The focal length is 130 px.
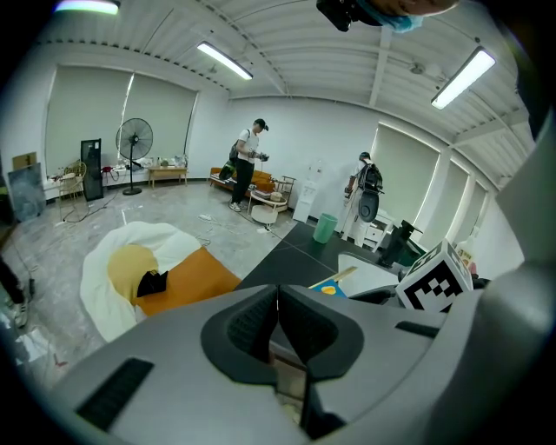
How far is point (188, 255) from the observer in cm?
79.2

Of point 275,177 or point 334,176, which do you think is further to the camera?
point 275,177

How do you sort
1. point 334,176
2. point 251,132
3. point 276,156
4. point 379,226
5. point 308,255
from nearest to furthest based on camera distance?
1. point 308,255
2. point 251,132
3. point 379,226
4. point 334,176
5. point 276,156

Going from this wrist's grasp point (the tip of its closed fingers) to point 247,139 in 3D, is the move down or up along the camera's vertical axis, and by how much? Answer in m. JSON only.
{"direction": "up", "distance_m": 1.372}

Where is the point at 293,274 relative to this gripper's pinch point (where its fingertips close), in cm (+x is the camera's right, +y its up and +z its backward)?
(2.9, -7.0, -17.4)

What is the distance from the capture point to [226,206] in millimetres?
2548

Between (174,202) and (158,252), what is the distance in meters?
1.818

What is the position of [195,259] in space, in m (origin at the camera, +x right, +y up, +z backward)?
(-0.506, -0.250, -0.730)

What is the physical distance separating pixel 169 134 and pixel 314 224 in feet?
14.335

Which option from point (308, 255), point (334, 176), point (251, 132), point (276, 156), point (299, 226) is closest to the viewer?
point (308, 255)

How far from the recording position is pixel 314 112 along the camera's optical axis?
2.517 metres

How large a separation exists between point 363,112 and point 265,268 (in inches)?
141.78

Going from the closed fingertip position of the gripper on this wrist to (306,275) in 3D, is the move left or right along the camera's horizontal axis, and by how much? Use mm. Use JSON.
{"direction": "right", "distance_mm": 61}

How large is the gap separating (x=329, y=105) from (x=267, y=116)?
1628mm

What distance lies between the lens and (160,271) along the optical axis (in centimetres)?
62.1

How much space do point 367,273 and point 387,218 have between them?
8.022 ft

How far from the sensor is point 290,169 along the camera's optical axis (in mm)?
3130

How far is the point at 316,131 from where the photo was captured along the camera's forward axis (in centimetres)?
263.5

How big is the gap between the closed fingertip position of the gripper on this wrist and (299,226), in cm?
43.1

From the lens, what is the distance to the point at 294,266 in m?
0.310

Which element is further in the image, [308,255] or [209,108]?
[209,108]

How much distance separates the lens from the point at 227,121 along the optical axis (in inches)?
138.87

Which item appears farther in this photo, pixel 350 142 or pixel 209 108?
pixel 209 108

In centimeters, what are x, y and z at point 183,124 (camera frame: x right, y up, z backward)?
(-255.3, 261.0, -268.7)

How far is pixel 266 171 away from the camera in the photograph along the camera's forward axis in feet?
11.202

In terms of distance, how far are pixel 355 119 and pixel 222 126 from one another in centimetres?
389.1

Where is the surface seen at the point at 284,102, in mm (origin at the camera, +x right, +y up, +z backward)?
(197, 3004, -2723)
